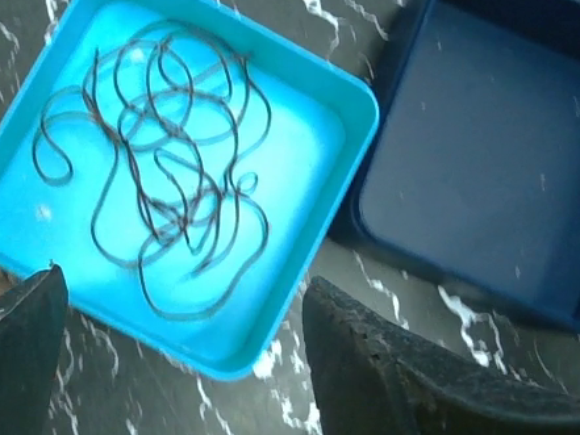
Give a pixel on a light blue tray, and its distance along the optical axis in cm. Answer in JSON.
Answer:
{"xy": [326, 103], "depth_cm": 37.8}

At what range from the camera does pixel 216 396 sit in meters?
0.353

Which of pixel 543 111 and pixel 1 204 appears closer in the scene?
pixel 1 204

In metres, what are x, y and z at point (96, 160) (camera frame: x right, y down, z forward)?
(-0.121, -0.035, 0.341)

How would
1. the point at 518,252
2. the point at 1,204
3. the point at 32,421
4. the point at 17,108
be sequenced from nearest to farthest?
1. the point at 32,421
2. the point at 17,108
3. the point at 1,204
4. the point at 518,252

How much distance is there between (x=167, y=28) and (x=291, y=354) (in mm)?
223

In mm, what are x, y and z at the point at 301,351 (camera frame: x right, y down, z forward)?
(6, 85, 369)

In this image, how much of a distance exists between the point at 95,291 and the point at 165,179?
0.082 meters

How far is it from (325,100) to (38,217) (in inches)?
7.71

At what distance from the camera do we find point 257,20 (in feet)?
1.243

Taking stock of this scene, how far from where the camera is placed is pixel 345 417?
0.363 feet

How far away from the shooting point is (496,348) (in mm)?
402

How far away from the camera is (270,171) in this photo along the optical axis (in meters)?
0.369

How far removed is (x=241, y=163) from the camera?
14.37 inches

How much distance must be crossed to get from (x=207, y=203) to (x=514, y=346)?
0.737 ft

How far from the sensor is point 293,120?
0.376 metres

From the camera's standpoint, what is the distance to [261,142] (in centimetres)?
36.9

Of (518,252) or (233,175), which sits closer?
(233,175)
